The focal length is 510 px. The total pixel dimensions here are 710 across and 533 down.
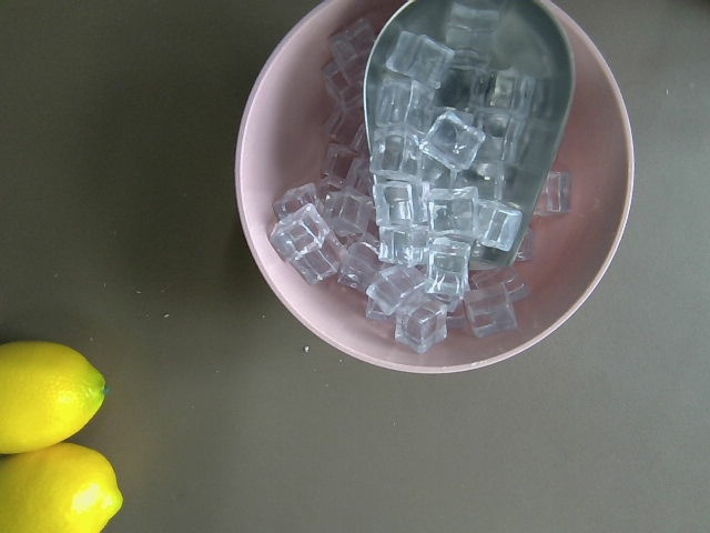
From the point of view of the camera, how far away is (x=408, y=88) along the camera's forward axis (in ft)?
0.858

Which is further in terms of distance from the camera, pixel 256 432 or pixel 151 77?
pixel 256 432

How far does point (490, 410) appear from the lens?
37.9cm

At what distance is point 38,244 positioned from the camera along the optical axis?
0.345m

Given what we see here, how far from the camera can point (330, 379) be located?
1.211ft

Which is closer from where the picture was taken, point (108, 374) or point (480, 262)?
point (480, 262)

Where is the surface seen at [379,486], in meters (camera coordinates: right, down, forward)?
(0.018, 0.165, 0.381)

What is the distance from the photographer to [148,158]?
34.2 centimetres

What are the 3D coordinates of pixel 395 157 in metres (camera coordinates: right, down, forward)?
(0.020, -0.056, 0.265)

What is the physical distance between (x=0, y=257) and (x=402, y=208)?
27.5cm

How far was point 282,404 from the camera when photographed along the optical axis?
0.369 meters

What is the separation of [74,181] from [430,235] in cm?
24.1

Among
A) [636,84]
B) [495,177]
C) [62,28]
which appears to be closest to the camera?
[495,177]

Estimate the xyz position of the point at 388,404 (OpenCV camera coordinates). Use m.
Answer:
(0.024, 0.102, 0.374)

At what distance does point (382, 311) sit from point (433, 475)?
0.157 m

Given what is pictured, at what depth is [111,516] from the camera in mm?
339

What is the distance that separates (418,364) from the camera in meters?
0.271

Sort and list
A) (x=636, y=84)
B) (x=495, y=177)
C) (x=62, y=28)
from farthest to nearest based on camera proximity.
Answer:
1. (x=636, y=84)
2. (x=62, y=28)
3. (x=495, y=177)

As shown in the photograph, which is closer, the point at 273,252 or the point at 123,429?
the point at 273,252

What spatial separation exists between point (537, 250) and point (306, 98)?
0.167 m

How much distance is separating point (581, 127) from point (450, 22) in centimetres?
9.4

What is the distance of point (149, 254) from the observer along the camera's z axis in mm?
350

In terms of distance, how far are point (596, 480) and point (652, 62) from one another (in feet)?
1.005
